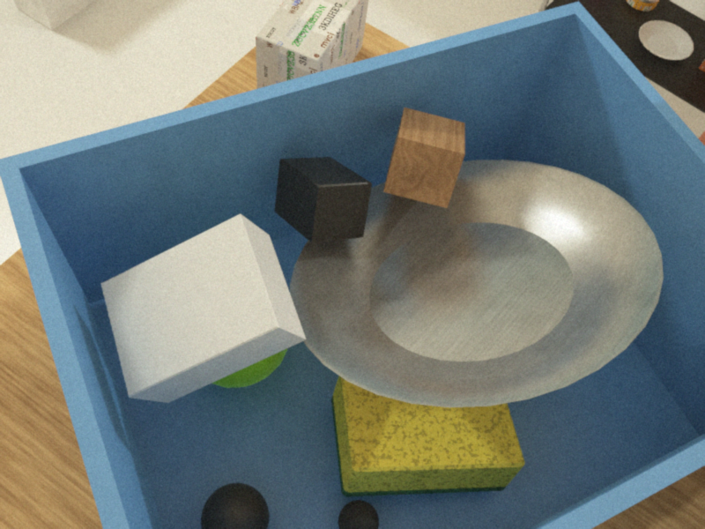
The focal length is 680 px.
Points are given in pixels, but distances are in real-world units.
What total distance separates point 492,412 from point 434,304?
0.306ft

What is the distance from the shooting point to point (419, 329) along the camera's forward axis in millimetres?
409

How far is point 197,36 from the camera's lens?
5.362ft

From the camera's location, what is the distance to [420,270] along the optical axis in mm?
449

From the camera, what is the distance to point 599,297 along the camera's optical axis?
39.1cm

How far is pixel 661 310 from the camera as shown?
0.51 m

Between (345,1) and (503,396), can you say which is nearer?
(503,396)

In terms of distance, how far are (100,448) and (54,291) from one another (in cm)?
8.5

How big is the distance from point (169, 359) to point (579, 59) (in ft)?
1.17

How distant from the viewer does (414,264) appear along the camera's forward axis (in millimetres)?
454

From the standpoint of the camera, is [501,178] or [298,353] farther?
[298,353]

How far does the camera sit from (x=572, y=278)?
1.363ft

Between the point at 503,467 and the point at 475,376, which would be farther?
the point at 503,467

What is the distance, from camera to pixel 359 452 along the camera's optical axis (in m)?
0.42

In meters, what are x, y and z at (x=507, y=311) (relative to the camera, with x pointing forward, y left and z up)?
(0.405, -0.092, -0.028)

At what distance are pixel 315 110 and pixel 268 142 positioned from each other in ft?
0.12

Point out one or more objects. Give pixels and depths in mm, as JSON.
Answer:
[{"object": "sponge", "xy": [420, 445], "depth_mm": 432}, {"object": "box", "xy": [308, 39], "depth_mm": 577}, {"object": "block", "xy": [322, 198], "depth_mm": 423}]

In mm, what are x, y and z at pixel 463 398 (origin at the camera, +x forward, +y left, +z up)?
(341, -56, -67)
